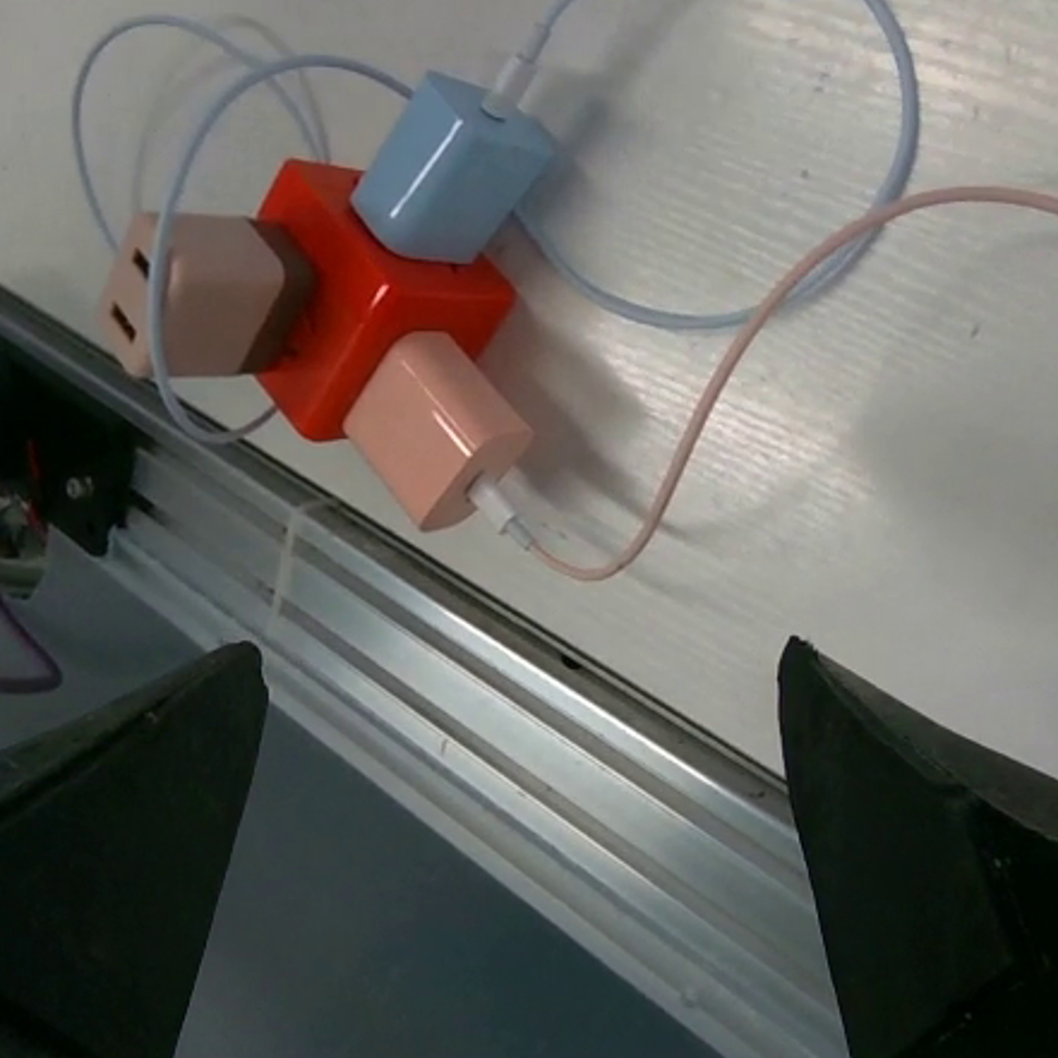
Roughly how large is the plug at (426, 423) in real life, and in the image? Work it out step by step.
Physical size ≈ 4.5 cm
Endpoints: (377, 367), (481, 486)
Size in pixels = sqrt((481 - 377)^2 + (486 - 367)^2) = 158 px
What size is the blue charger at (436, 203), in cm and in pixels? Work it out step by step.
Physical size ≈ 4.4 cm
Endpoints: (404, 256), (491, 115)
Size in pixels = sqrt((491 - 404)^2 + (256 - 115)^2) = 166 px
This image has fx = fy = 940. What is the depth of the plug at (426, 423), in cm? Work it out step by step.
Distance = focal length * physical size / size in pixels = 940 * 4.5 / 158 = 26.8 cm
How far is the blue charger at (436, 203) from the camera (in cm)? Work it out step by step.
Distance = focal length * physical size / size in pixels = 940 * 4.4 / 166 = 24.9 cm
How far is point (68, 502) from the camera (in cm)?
45.0
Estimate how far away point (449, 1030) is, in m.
0.383
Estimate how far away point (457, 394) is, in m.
0.265
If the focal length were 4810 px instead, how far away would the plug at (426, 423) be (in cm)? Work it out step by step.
Distance = focal length * physical size / size in pixels = 4810 * 4.5 / 158 = 137.0 cm
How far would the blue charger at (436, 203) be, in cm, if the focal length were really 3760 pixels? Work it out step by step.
Distance = focal length * physical size / size in pixels = 3760 * 4.4 / 166 = 99.7 cm
